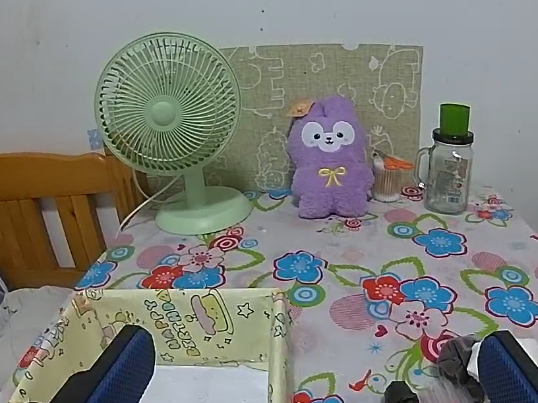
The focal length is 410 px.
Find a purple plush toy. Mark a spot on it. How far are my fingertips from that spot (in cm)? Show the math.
Where the fingertips would meet: at (313, 320), depth ≈ 13.1 cm
Purple plush toy: at (329, 156), depth ≈ 66.9 cm
Forward = object depth - fingertip depth = 66.9 - 13.1 = 53.8 cm
Right of the fingertips ≈ 2.7 cm
Down from the fingertips ≈ -13.2 cm
Total distance = √(forward² + right² + down²) = √(53.8² + 2.7² + (-13.2)²) = 55.5 cm
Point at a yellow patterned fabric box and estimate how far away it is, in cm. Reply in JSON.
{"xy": [178, 380], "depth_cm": 34.7}
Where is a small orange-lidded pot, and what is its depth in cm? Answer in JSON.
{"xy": [389, 179], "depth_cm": 72.3}
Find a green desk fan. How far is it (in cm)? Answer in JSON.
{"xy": [171, 130], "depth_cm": 53.0}
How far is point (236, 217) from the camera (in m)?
0.68
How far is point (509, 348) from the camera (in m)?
0.10
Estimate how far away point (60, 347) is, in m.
0.28
